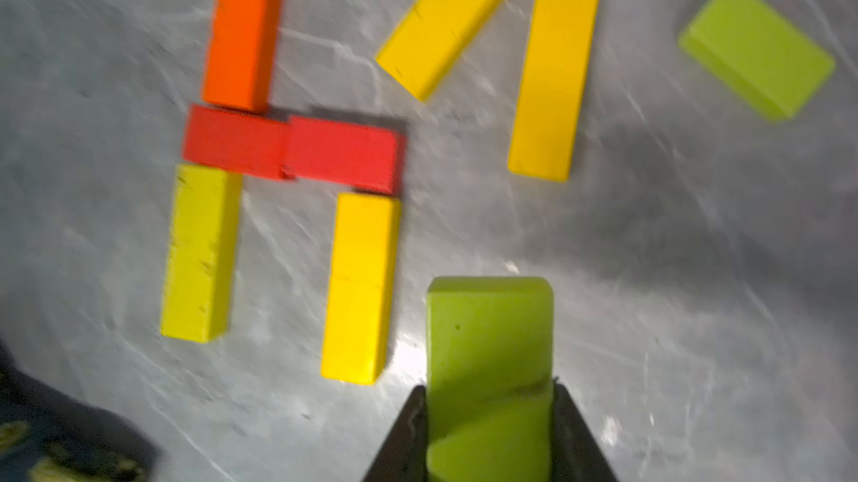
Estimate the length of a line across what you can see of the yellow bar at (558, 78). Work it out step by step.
Real size ≈ 2.9 cm
Edges: (523, 72), (584, 83)
Size in pixels = √((584 - 523)² + (83 - 72)²) = 62 px
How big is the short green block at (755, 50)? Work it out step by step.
Real size ≈ 6.1 cm
Edges: (703, 8), (811, 97)
Size in pixels = √((811 - 703)² + (97 - 8)²) = 140 px
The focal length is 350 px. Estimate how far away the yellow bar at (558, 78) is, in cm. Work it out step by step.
Distance from the camera = focal length · real size / size in pixels = 350 · 2.9 / 62 = 16.4 cm
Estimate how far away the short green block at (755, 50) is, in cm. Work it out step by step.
Distance from the camera = focal length · real size / size in pixels = 350 · 6.1 / 140 = 15.2 cm
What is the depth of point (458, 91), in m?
0.193
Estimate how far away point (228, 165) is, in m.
0.193
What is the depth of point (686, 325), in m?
0.179
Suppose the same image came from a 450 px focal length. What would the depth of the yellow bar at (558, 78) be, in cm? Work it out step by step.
Distance from the camera = focal length · real size / size in pixels = 450 · 2.9 / 62 = 21.0 cm
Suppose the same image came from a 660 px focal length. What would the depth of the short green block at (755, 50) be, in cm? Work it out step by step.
Distance from the camera = focal length · real size / size in pixels = 660 · 6.1 / 140 = 28.8 cm
